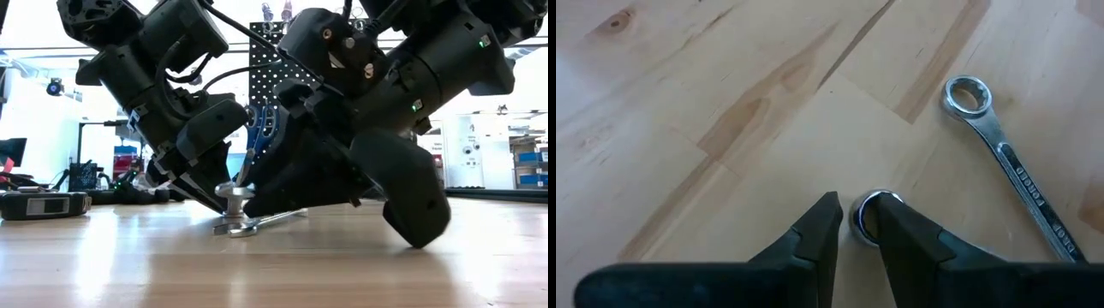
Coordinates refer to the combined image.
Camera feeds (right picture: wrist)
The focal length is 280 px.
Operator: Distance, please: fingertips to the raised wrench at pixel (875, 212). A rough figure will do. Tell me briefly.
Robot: approx 8 millimetres
